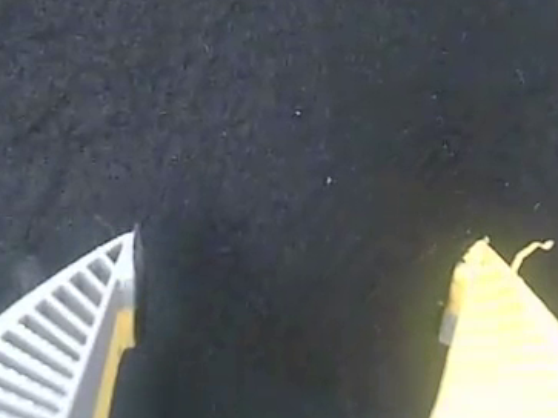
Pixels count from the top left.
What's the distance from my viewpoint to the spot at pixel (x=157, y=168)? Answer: Roughly 15.6 cm
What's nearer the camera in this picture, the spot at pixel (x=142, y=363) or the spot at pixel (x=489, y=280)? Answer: The spot at pixel (x=489, y=280)
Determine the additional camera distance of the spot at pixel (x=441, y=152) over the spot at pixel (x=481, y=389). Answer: Roughly 8.2 cm
